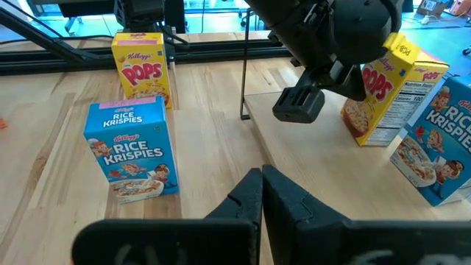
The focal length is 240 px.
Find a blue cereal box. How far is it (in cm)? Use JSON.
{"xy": [126, 131], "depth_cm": 22.1}
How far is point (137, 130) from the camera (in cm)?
22.4
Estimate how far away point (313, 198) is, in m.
0.072
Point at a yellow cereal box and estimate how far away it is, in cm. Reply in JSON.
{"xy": [137, 48], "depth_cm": 34.9}
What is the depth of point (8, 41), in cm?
57.1
